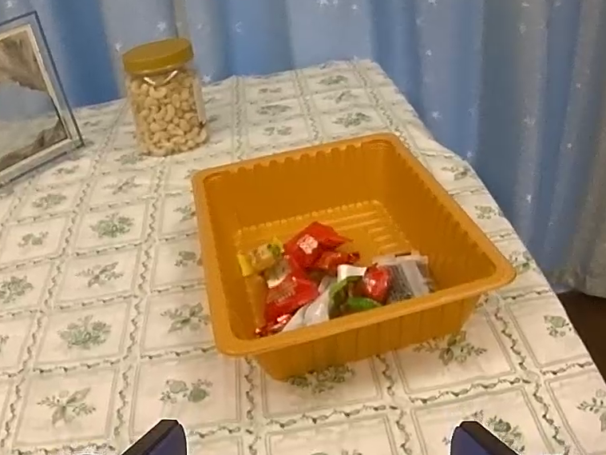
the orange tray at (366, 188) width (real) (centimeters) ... 22
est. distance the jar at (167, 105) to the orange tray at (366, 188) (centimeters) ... 30
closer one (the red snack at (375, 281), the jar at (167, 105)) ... red snack
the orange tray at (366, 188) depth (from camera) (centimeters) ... 62
